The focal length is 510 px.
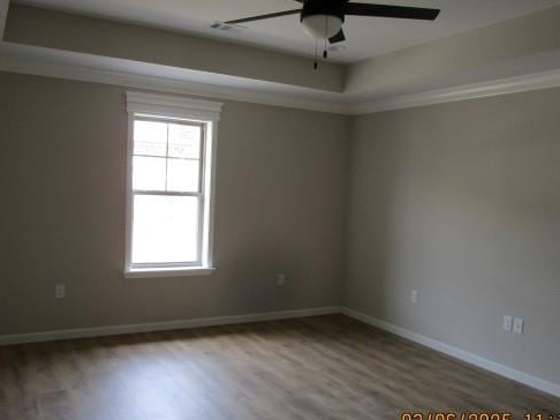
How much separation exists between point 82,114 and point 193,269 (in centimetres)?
175

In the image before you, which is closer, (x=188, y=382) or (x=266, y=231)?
(x=188, y=382)

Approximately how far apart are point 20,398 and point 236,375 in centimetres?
148

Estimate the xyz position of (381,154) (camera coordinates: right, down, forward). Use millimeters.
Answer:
(1069, -586, 5423)

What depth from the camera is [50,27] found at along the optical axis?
3665 mm

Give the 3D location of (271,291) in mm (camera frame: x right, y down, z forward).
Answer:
(-96, 876, 5454)

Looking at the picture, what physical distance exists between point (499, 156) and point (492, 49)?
0.96 meters

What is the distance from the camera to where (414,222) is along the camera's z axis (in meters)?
5.02

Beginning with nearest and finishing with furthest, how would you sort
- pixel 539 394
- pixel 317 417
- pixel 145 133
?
1. pixel 317 417
2. pixel 539 394
3. pixel 145 133

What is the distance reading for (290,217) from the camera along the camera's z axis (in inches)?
218

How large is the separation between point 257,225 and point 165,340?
1.52 meters

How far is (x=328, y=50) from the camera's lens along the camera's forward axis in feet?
14.8

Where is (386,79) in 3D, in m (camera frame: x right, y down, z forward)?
(0.94, -1.16, 4.59)

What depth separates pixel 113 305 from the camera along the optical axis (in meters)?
4.59

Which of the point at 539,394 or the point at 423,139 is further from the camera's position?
the point at 423,139

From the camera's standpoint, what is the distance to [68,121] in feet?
14.1

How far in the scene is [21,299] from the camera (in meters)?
4.18

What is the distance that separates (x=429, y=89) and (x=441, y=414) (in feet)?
9.10

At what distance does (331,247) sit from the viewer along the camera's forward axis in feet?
19.1

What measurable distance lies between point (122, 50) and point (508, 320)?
372 cm

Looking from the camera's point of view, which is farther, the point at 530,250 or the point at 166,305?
the point at 166,305

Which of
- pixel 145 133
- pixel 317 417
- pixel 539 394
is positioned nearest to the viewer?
pixel 317 417

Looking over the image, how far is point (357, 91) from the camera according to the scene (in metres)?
4.94
